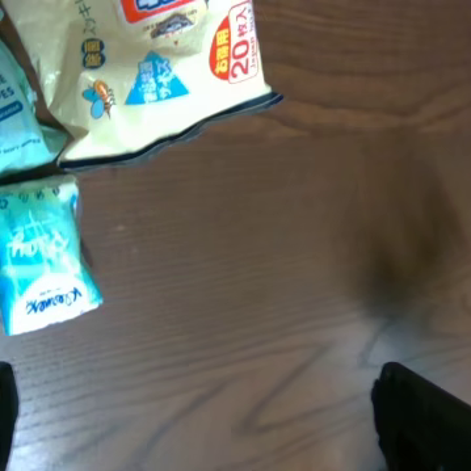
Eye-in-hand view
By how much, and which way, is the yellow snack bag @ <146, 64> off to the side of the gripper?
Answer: 2.1 centimeters to the left
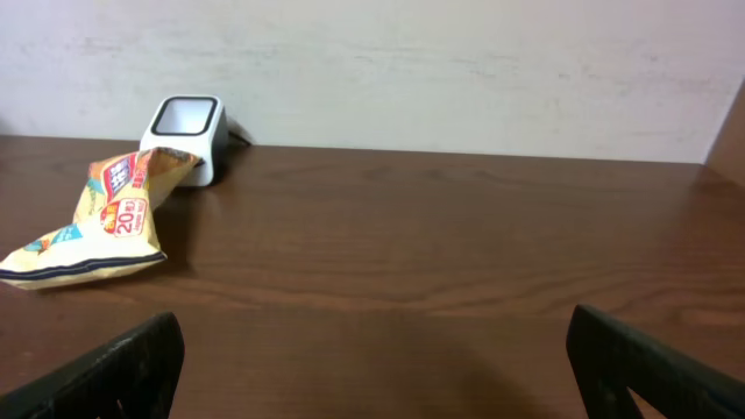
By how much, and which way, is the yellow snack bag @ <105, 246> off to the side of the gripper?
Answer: 21.4 centimeters to the left
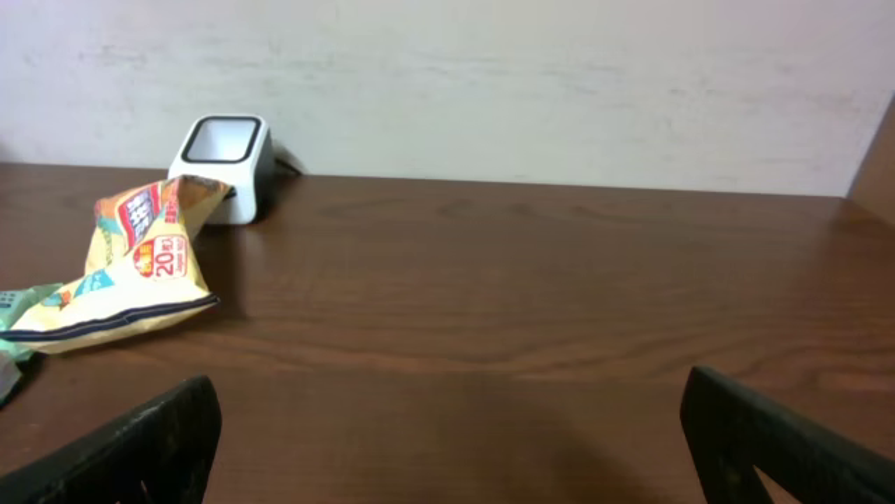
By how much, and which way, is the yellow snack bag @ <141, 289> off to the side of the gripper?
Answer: 20.5 centimeters to the left
